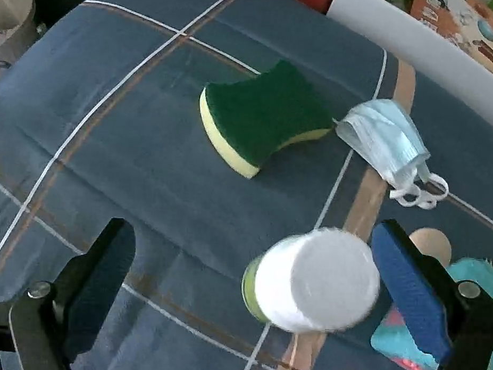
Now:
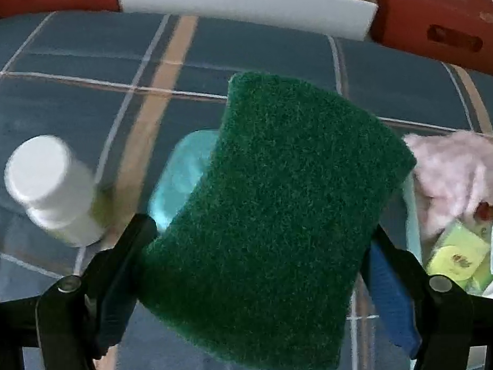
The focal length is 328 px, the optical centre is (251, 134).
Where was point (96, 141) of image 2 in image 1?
[311, 193]
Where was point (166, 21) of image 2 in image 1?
[385, 59]
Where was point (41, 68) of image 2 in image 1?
[239, 53]
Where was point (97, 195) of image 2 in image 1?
hidden
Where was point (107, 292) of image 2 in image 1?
on the gripper
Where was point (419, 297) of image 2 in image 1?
on the gripper
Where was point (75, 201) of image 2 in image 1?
hidden
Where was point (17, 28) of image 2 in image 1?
out of view
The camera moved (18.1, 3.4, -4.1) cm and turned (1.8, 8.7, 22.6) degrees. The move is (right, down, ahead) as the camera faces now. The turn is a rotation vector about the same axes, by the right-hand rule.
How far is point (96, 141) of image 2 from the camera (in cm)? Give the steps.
In image 1: (311, 193)
Lens distortion: too large to triangulate
Depth ~ 30.2 cm
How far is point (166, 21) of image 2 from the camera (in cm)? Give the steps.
In image 1: (385, 59)
Lens distortion: too large to triangulate
Depth ~ 42.8 cm
